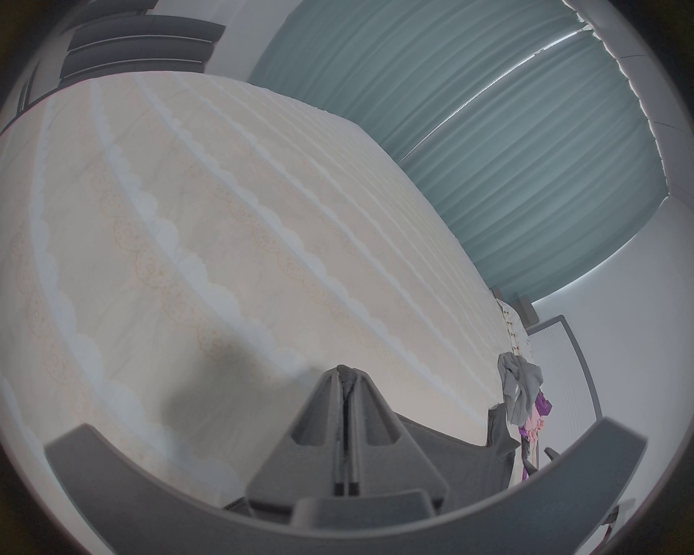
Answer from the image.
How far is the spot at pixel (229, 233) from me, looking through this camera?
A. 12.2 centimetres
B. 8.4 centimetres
A.
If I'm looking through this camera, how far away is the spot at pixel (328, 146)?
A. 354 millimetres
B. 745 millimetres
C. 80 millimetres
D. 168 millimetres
A.
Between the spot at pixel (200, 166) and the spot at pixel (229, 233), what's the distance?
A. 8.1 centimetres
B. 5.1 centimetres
A.
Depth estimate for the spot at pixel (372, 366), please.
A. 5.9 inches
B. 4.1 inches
A.
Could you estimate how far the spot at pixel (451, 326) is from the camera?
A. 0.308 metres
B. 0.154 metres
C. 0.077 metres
A.
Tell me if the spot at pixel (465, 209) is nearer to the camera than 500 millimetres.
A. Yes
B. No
B.
